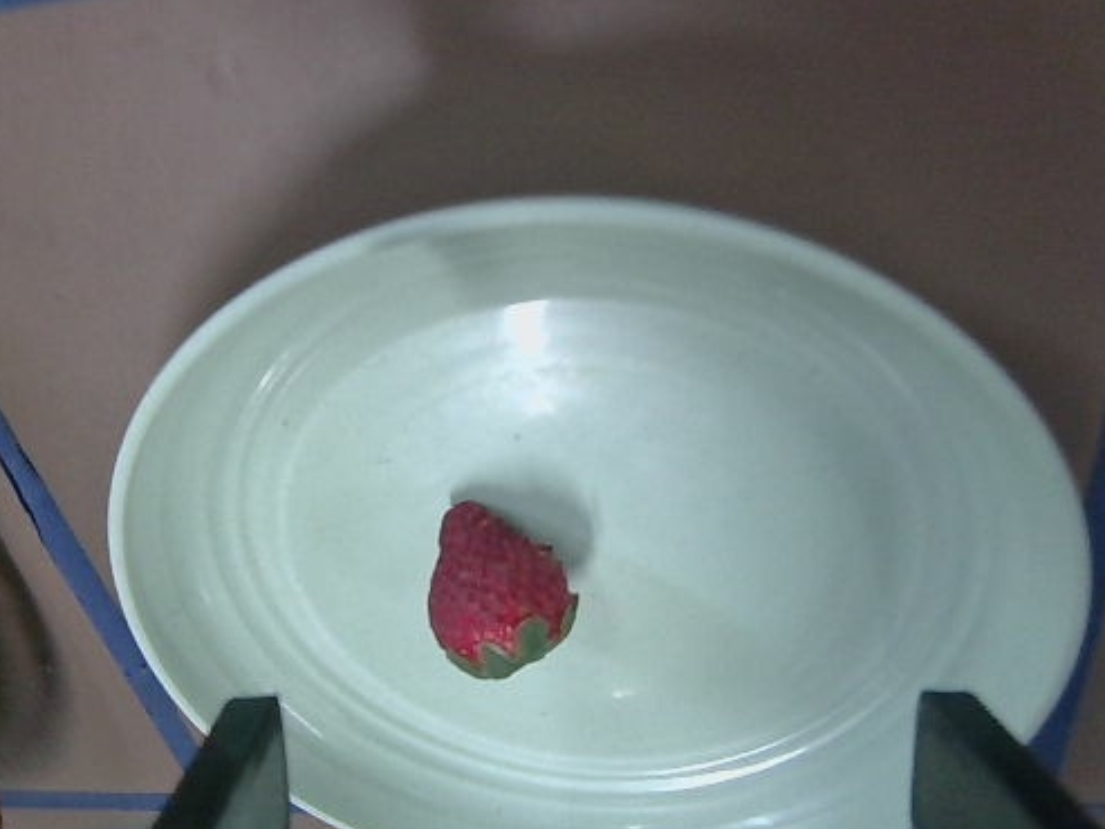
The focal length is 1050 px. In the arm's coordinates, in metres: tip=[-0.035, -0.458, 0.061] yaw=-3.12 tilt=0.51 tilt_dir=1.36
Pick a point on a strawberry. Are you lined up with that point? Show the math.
Strawberry: pixel (500, 601)
Spot straight below the gripper: (624, 455)
Gap right in the picture ≈ -0.023 m
Gap up in the picture ≈ -0.026 m
Picture right, in the arm's axes = (cos(yaw), sin(yaw)) = (cos(-3.12), sin(-3.12)) = (-1.000, -0.022)
Picture up, in the arm's axes = (-sin(yaw), cos(yaw)) = (0.022, -1.000)
Move = gap right × picture right + gap up × picture up = -0.023 × (-1.000, -0.022) + (-0.026) × (0.022, -1.000) = (0.022, 0.027) m
Target = tip + move = (-0.035, -0.458) + (0.022, 0.027) = (-0.013, -0.431) m
Length of the move = √(0.022² + 0.027²) = 0.035 m
Lined up (within 0.02 m)? 0.035 ≥ 0.02, so no
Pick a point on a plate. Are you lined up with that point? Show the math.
Plate: pixel (805, 507)
Spot straight below the gripper: (624, 455)
Gap right in the picture ≈ 0.037 m
Gap up in the picture ≈ -0.009 m
Picture right, in the arm's axes = (cos(yaw), sin(yaw)) = (cos(-3.12), sin(-3.12)) = (-1.000, -0.022)
Picture up, in the arm's axes = (-sin(yaw), cos(yaw)) = (0.022, -1.000)
Move = gap right × picture right + gap up × picture up = 0.037 × (-1.000, -0.022) + (-0.009) × (0.022, -1.000) = (-0.037, 0.008) m
Target = tip + move = (-0.035, -0.458) + (-0.037, 0.008) = (-0.072, -0.450) m
Length of the move = √((-0.037)² + 0.008²) = 0.038 m
Lined up (within 0.02 m)? 0.038 ≥ 0.02, so no
